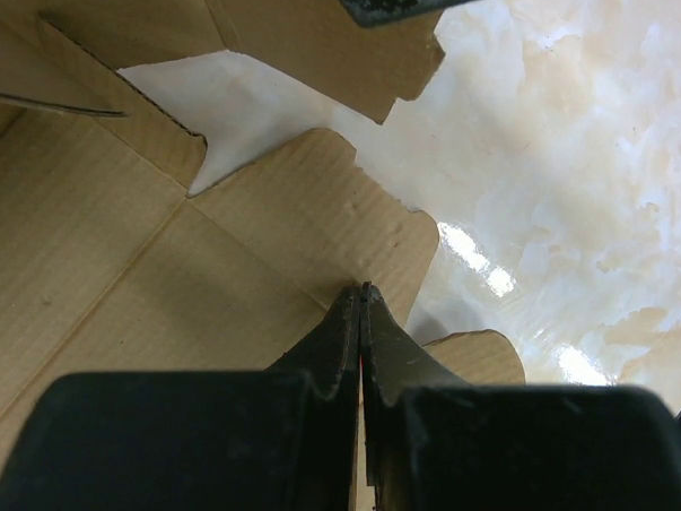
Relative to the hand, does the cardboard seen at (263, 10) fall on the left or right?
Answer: left
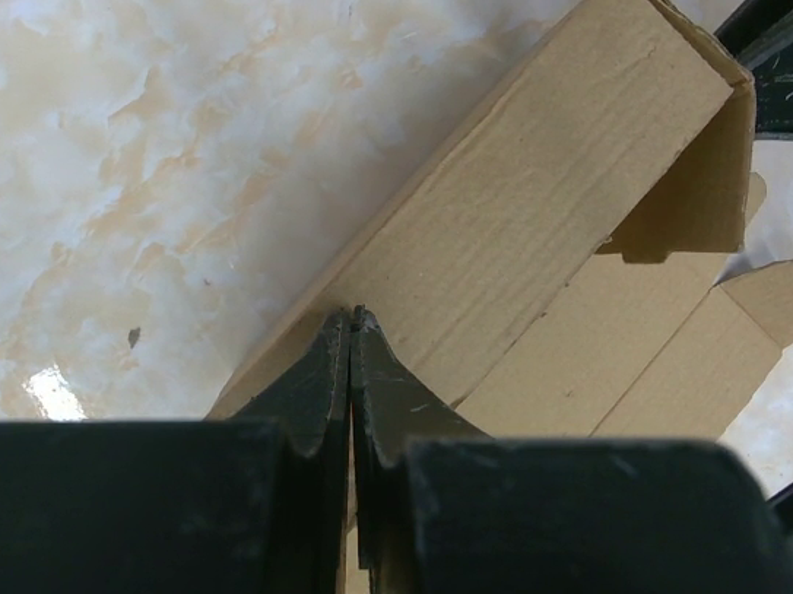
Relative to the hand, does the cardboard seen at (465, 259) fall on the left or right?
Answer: right
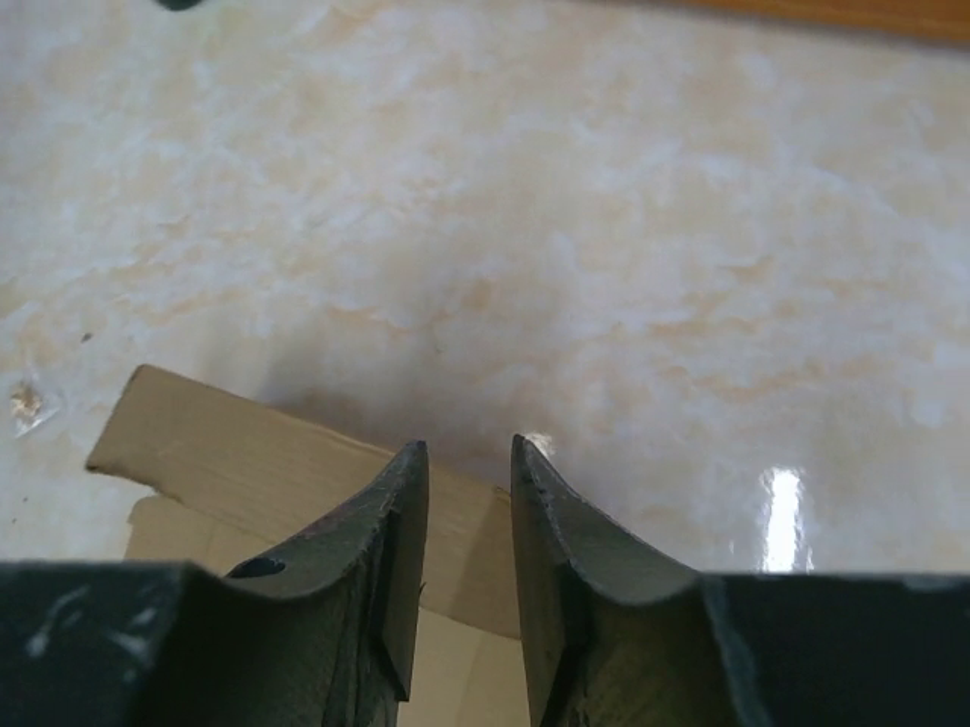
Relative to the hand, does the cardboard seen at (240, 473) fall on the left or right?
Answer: left
